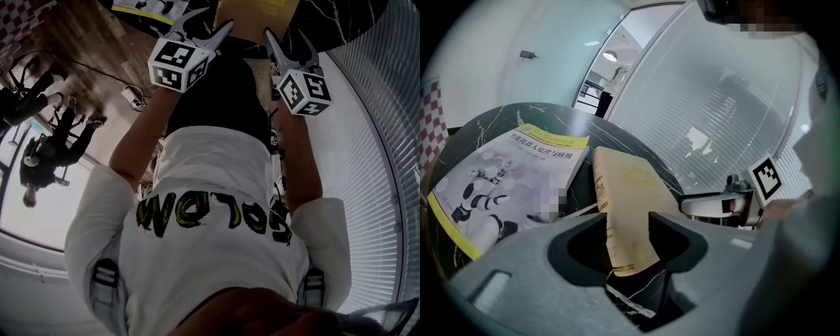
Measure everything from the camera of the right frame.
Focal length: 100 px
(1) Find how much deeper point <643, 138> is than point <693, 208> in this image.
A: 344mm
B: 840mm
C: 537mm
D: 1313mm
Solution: C: 537mm
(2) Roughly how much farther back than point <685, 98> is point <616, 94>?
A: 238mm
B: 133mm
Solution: A: 238mm
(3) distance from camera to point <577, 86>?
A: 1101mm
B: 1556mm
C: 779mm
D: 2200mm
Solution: A: 1101mm
